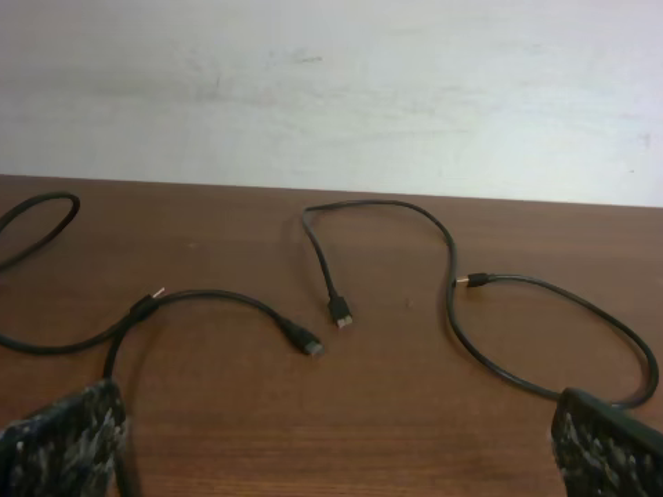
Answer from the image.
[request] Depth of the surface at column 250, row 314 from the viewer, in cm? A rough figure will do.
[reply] I'd estimate 39 centimeters.
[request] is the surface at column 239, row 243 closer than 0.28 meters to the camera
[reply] no
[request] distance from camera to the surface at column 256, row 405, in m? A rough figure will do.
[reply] It's 0.31 meters away.
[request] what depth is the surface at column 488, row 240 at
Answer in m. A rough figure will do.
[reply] 0.52 meters, roughly.
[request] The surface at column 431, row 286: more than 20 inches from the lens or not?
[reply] no
